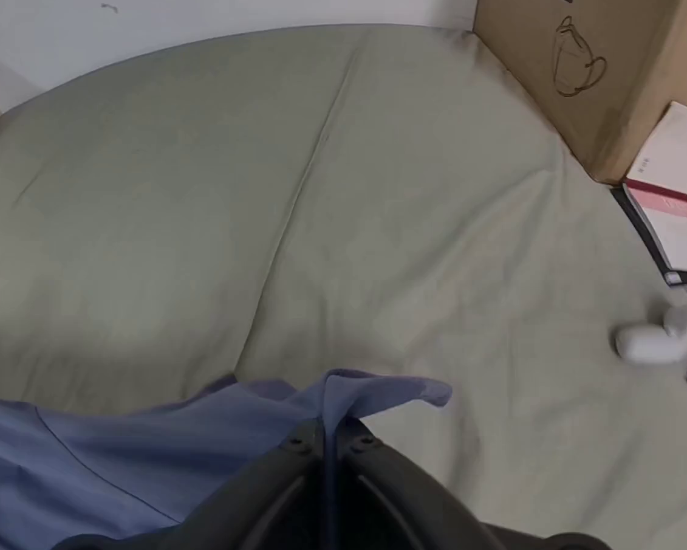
Which one is more in the foreground, the surface at (377,185) or the surface at (432,467)?
Answer: the surface at (432,467)
Which one is deeper in the image, the surface at (216,33) or the surface at (317,471)?
Answer: the surface at (216,33)
What's the distance from my viewpoint to the surface at (505,350) in cm?
Answer: 26.0 cm
The surface at (23,258) and the surface at (432,467): distance in cm?
Answer: 51.2 cm
What is the distance between the surface at (216,33) and the surface at (336,179), measured point to point in cm?
Answer: 66.4 cm
Along the viewing direction, how far away is the surface at (336,179) in cm?
Answer: 36.4 cm
What's the z-distance of the surface at (23,258) from the camera in cm?
Answer: 31.8 cm
